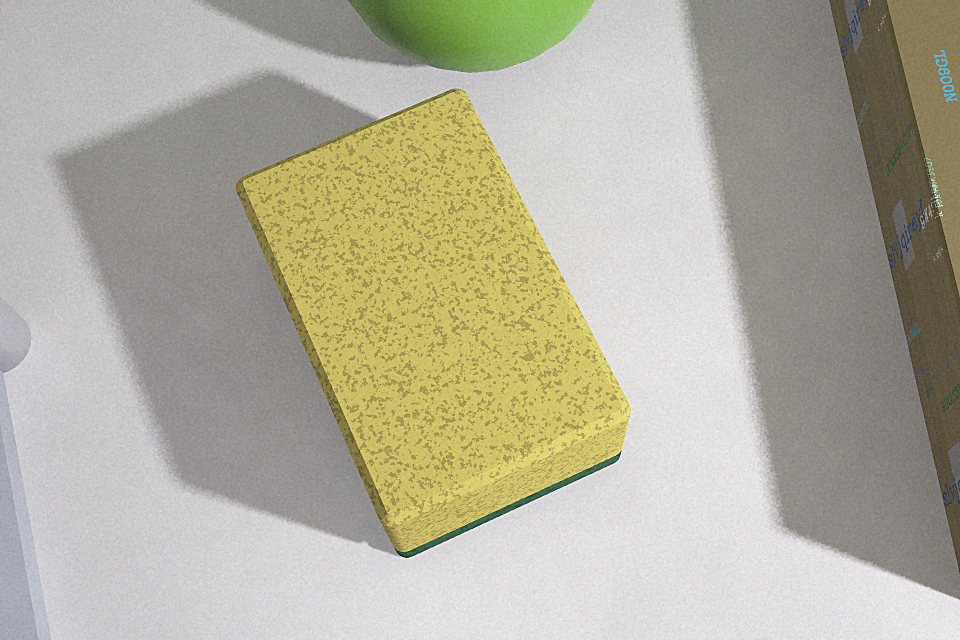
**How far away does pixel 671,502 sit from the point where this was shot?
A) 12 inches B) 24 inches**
A

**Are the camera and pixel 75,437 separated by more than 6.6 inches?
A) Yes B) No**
A

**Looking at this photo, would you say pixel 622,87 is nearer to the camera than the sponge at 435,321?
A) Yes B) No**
B

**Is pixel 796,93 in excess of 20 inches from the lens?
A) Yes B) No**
B

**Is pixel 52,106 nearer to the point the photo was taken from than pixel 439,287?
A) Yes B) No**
B

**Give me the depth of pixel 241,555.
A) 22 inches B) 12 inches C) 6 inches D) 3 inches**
B

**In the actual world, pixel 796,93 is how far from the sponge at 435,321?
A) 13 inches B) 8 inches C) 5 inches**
C

